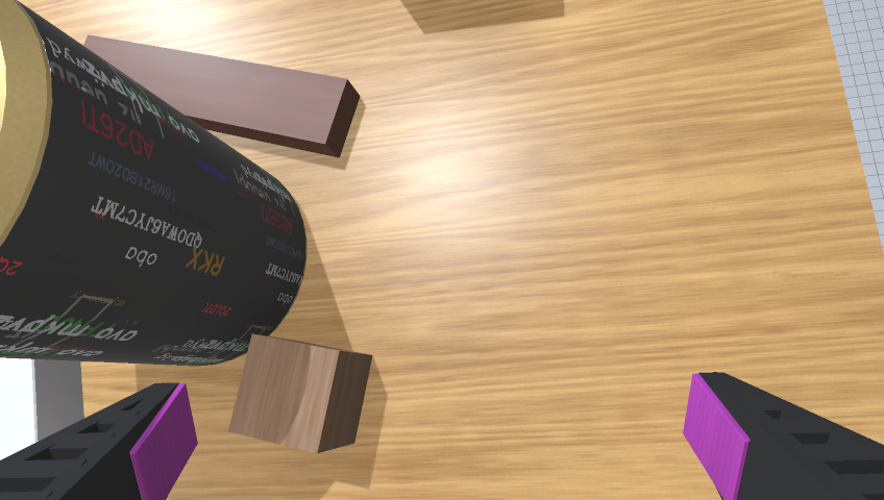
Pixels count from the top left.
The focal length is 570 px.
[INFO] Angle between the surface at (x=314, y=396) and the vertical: 90 degrees
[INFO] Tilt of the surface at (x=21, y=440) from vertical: 90 degrees
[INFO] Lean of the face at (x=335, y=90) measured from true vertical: 90 degrees
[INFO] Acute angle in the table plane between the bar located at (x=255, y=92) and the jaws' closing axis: 18 degrees
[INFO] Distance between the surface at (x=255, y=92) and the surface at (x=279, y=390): 10.7 centimetres
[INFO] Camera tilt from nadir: 18 degrees
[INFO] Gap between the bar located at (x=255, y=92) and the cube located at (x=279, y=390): 6.6 centimetres
